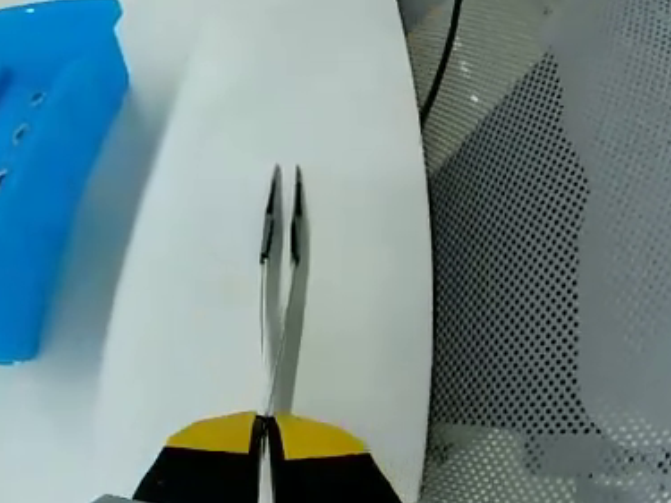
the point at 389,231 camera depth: 16.9 cm
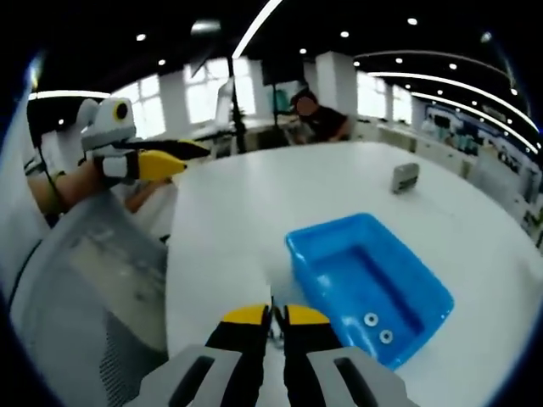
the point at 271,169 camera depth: 53.4 cm
